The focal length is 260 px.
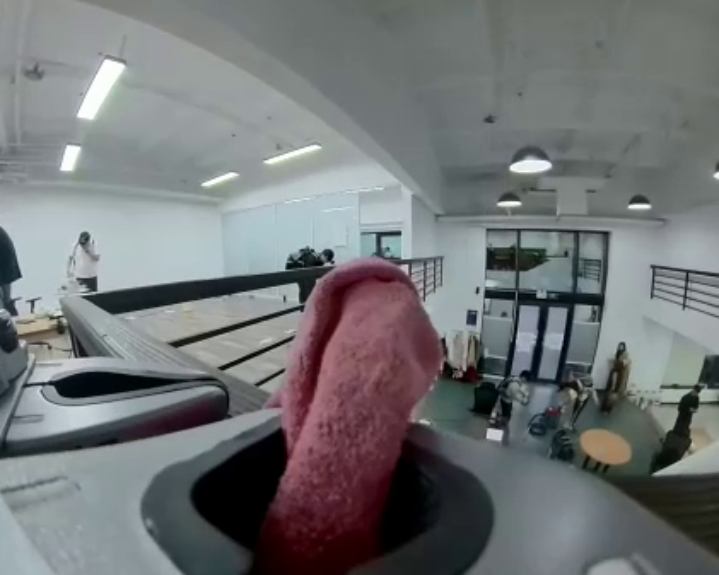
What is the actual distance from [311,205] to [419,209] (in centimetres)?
215.5

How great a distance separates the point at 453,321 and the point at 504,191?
364.5 centimetres

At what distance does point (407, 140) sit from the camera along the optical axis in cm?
302.4

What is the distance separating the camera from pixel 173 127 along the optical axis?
3.460 m

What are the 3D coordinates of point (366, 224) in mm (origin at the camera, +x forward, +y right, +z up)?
(6908, 204, 1717)

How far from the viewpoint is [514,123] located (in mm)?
3679

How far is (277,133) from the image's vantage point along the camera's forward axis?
4.339 m

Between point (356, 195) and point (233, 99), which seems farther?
point (356, 195)

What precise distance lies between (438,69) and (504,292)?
5662 millimetres

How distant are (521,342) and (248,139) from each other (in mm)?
8309

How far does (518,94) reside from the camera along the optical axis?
9.708 ft

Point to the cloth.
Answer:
[349, 405]

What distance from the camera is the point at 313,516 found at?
6.3 cm

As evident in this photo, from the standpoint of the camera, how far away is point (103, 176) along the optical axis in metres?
3.446

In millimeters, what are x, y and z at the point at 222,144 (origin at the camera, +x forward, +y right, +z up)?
(4457, -2766, 3019)

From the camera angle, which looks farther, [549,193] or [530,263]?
[530,263]

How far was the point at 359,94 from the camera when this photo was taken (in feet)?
5.828

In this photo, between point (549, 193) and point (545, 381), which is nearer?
point (549, 193)
